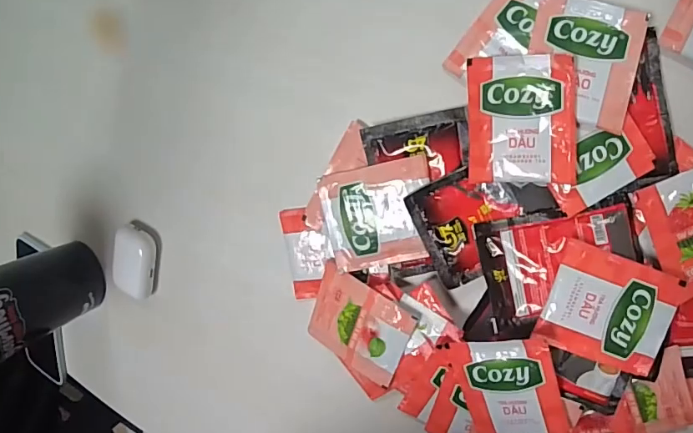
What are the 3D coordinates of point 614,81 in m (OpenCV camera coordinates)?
(0.147, -0.081, 0.257)

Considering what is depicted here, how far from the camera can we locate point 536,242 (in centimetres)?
29.0

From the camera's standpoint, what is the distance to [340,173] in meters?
0.338

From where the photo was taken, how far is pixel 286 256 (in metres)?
0.372

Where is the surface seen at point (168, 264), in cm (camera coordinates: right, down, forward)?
(-15.6, 3.7, 42.3)

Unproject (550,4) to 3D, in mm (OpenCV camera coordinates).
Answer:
(111, -129, 269)

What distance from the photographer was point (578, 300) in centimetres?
27.1

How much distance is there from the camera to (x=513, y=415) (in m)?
0.291

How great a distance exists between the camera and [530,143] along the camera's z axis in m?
0.281

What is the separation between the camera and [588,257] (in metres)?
0.270

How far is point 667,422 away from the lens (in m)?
0.277

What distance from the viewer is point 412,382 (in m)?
0.341
